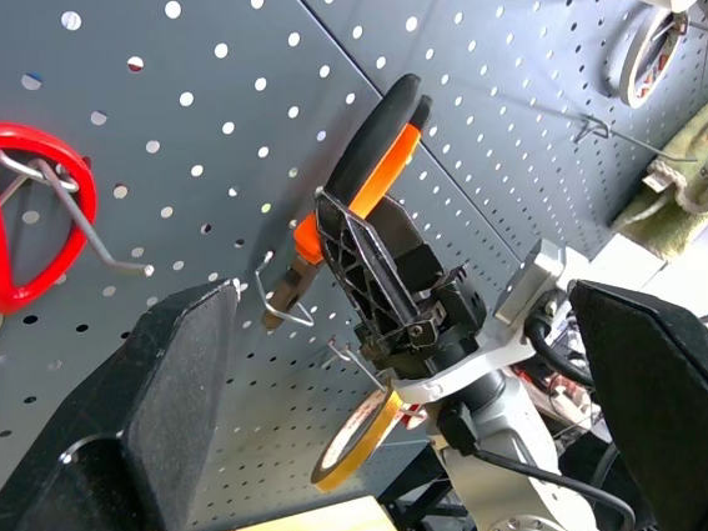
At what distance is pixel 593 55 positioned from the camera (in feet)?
1.310

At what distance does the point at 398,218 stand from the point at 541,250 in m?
0.084

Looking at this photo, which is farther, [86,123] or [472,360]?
[472,360]

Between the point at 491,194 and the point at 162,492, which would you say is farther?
the point at 491,194

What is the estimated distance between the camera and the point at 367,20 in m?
0.233

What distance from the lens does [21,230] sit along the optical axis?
0.190 m

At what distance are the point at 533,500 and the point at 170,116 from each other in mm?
254

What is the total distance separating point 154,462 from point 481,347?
0.640ft

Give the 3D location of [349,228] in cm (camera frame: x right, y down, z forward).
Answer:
(-0.2, -1.8, 23.7)

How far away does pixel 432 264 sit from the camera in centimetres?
27.6

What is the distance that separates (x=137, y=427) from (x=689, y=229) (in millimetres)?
833

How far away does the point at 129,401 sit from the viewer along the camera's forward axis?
0.207 ft

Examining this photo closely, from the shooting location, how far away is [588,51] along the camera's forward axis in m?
0.388

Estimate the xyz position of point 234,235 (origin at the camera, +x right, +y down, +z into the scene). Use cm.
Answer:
(-6.3, -1.6, 26.3)

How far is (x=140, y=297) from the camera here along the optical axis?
0.249 metres

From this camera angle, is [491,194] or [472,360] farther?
[491,194]

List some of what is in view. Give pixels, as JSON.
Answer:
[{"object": "hook", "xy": [271, 309]}]

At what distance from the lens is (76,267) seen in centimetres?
21.6
